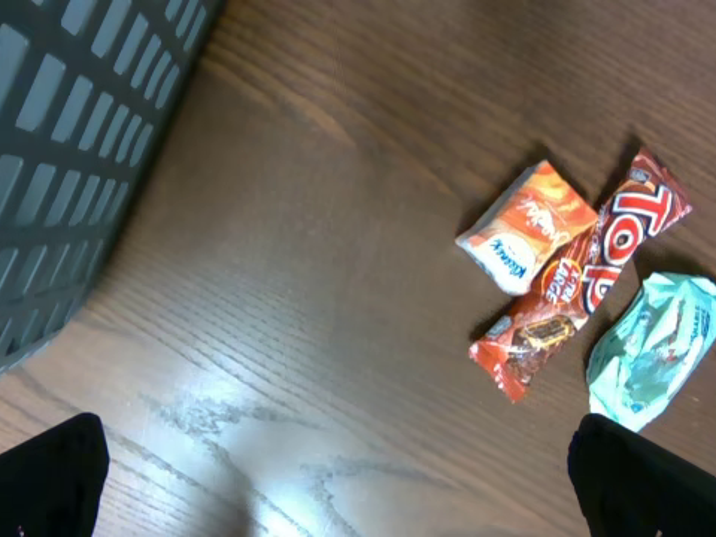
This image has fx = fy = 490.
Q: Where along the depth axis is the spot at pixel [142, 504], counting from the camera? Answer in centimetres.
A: 33
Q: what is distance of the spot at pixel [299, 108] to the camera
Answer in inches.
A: 13
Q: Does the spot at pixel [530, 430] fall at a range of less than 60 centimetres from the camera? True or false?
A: True
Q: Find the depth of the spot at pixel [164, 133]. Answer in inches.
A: 13
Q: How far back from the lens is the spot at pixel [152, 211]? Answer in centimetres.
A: 32
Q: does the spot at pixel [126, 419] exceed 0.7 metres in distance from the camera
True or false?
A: False
